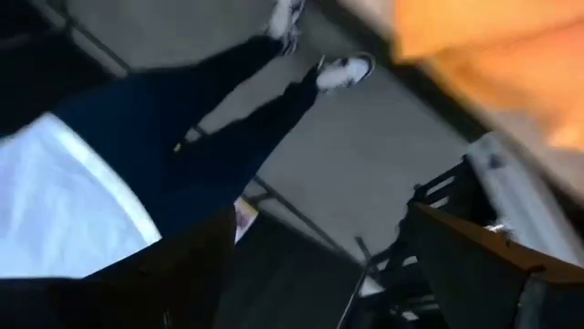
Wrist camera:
So how far away from us is the orange towel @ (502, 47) in this picture? No need to be exact.
13 cm

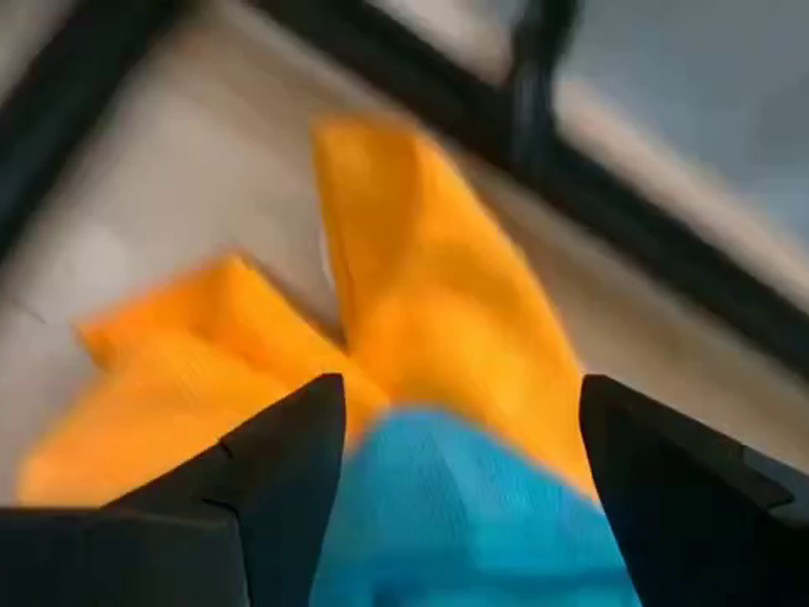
So how far away from us is the orange towel @ (208, 346) in this picture? No need to be exact.
17 cm

